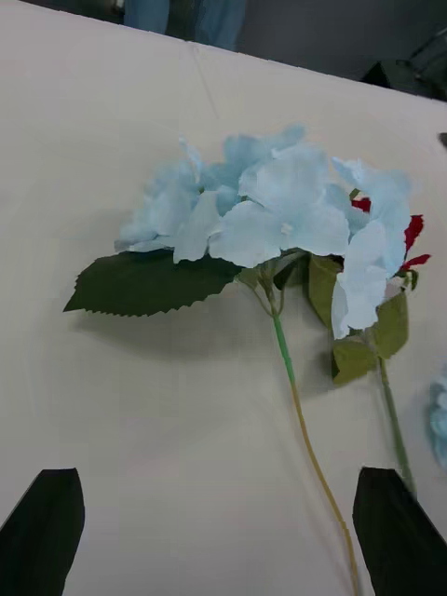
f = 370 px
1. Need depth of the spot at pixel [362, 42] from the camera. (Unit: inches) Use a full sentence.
The estimated depth of the spot at pixel [362, 42] from the camera is 92.6 in.
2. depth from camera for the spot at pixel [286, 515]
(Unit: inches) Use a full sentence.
The range from the camera to the spot at pixel [286, 515] is 9.0 in.
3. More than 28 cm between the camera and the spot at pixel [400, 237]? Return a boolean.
false
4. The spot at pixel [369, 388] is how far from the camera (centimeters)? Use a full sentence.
The camera sees the spot at pixel [369, 388] at a depth of 29.6 cm.
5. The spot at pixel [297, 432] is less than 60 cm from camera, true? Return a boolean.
true
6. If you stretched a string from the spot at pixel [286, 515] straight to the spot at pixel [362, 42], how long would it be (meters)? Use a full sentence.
The estimated distance from the spot at pixel [362, 42] to the spot at pixel [286, 515] is 2.925 m.
